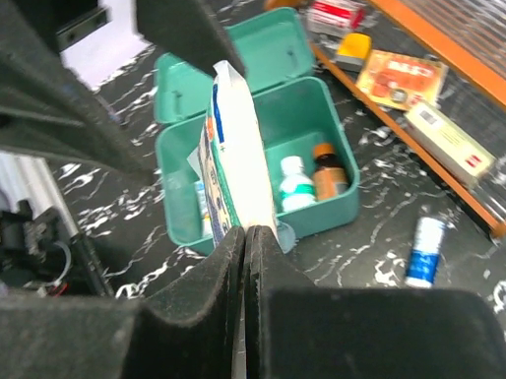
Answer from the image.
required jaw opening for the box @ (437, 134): 1.7 inches
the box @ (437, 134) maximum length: 4.4 inches
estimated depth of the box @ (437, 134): 18.1 inches
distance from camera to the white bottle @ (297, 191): 19.3 inches
